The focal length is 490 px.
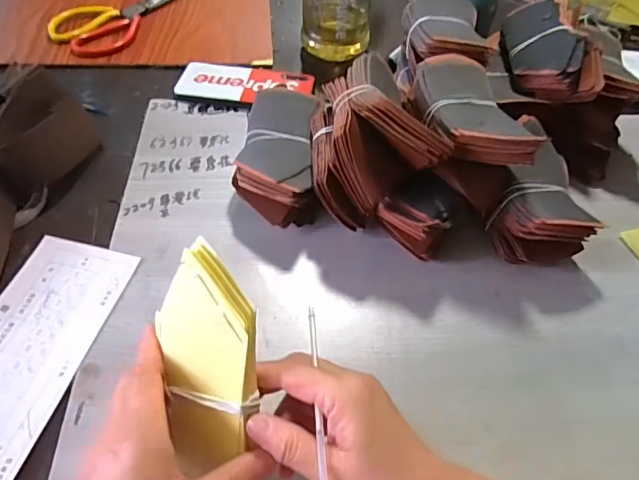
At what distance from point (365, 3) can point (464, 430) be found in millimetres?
537

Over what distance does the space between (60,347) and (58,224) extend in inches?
5.28

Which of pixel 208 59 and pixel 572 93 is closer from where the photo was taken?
pixel 572 93

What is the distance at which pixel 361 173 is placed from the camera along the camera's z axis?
40.4 centimetres

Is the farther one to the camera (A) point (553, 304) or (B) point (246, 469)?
(A) point (553, 304)

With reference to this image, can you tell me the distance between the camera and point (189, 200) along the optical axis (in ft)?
1.644

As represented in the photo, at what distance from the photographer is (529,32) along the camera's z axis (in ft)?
1.831

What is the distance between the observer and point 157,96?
606 millimetres

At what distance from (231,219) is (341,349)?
0.571ft

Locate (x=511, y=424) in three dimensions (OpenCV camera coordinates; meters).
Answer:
(0.149, 0.142, 0.369)

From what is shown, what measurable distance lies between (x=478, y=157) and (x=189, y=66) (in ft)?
1.313

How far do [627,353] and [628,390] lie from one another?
3.6 cm

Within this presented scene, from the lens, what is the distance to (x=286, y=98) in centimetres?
52.8

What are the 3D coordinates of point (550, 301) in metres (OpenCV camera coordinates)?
(0.215, 0.057, 0.445)

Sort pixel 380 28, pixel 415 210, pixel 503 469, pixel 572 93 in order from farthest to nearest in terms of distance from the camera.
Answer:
pixel 380 28 > pixel 572 93 > pixel 415 210 > pixel 503 469

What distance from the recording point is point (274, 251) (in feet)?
1.529

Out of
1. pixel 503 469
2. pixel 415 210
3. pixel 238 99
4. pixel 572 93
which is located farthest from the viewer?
pixel 238 99

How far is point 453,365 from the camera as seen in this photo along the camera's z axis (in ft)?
1.308

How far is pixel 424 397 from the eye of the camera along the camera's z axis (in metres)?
0.383

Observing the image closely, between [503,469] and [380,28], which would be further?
[380,28]

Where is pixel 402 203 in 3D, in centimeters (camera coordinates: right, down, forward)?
(7.3, -3.2, 42.4)

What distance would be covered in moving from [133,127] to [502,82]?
0.431 m

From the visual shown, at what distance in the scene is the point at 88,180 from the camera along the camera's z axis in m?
0.518
